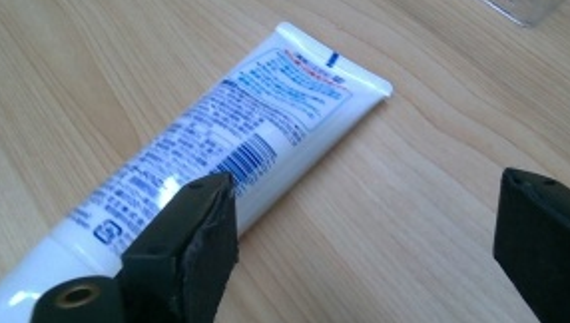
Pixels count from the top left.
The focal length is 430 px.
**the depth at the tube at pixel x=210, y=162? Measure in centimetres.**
14.5 centimetres

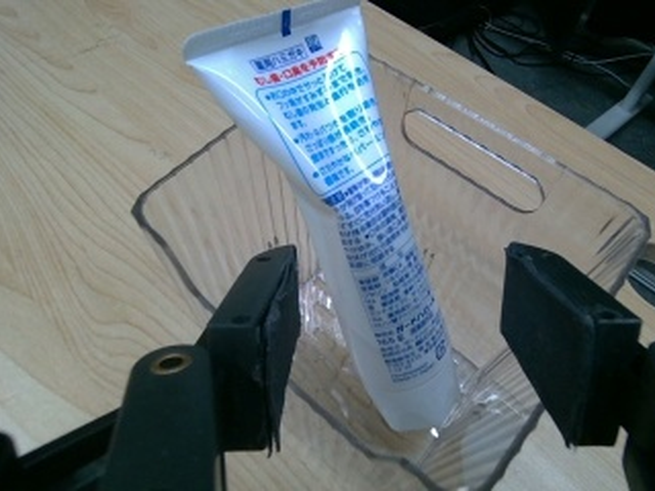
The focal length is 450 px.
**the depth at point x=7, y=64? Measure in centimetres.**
32.5 centimetres

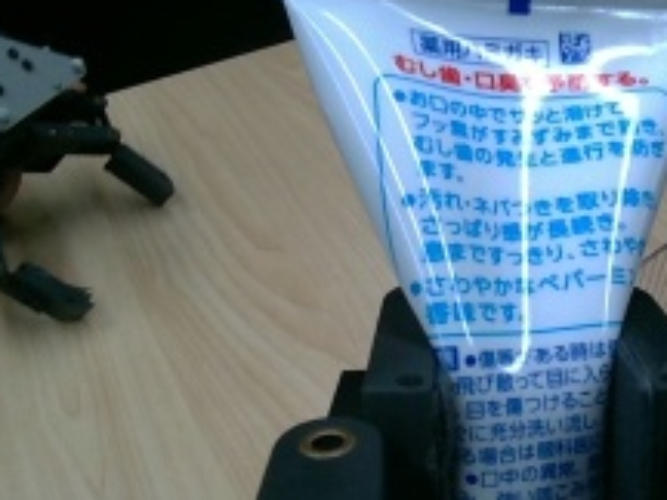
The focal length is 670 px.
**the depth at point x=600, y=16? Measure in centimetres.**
8.4 centimetres

